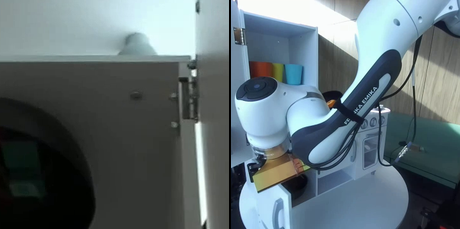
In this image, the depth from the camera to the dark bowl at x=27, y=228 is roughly 51 cm.
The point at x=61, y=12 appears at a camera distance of 51 cm.
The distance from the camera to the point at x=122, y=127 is 49 cm.
